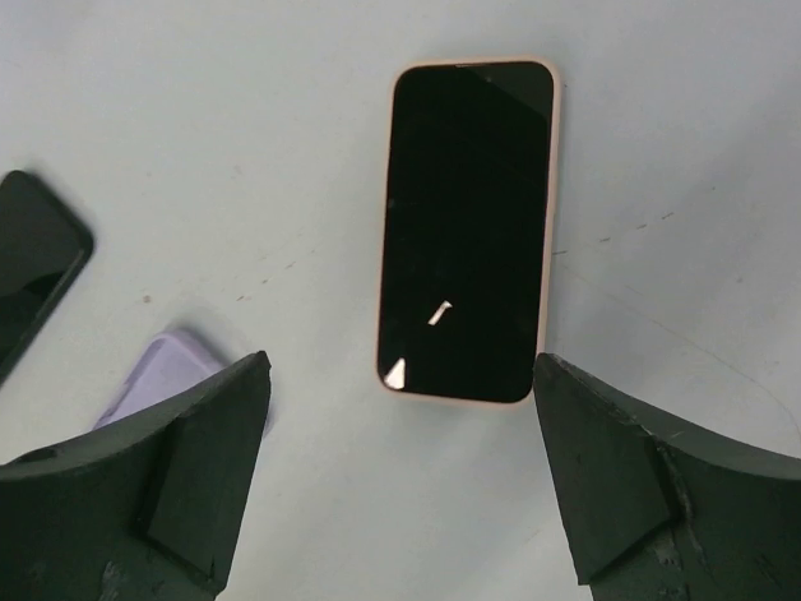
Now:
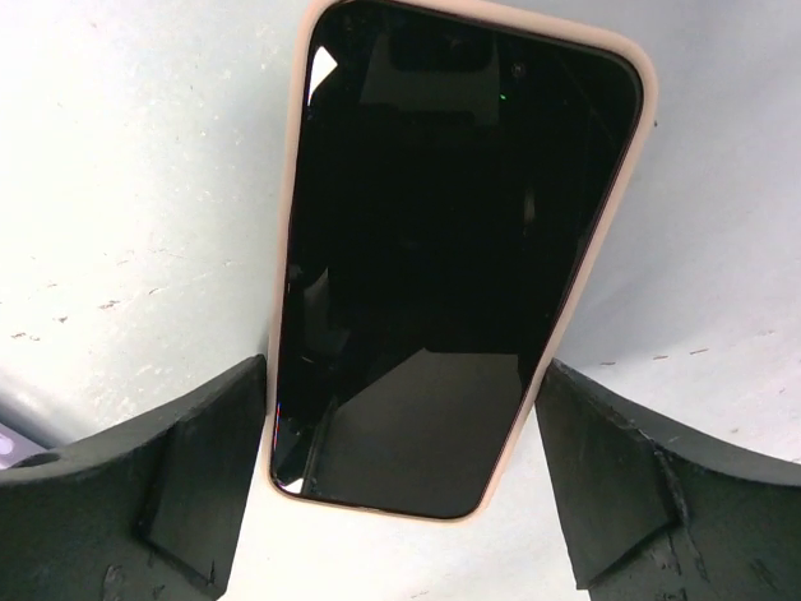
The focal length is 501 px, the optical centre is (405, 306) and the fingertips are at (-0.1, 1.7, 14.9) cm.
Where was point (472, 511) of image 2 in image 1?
[525, 396]
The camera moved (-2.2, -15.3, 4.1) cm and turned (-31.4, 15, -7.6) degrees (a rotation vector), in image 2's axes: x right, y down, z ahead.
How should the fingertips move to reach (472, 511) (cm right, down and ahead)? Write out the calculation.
Match in image 1: (525, 396)
Lens distortion: small
With the camera's turn undone = (525, 396) rotated by (31.4, -15, 7.6) degrees = (397, 119)
Parallax in y = 119 - 511 = -392 px
Pixels from centre = 119 - 306 = -187 px
Depth = (focal length × move down - pixels from centre × move ahead) / parallax = (501 × (-15.3) - (-187) × 4.1) / (-392) = (-7665.3 - (-766.7)) / (-392) = -6898.6 / (-392) = 17.6 cm
Right of the camera = (x - centre x) × depth / focal length = (472 - 405) × 17.6 / 501 = 2.4 cm
Down from the camera = (y - centre y) × depth / focal length = (511 - 306) × 17.6 / 501 = 7.2 cm
Offset = (right, down, depth) - fingertips = (2.4, 7.2, 17.6) - (-0.1, 1.7, 14.9) = (2.5, 5.5, 2.7) cm
Between the fingers? no
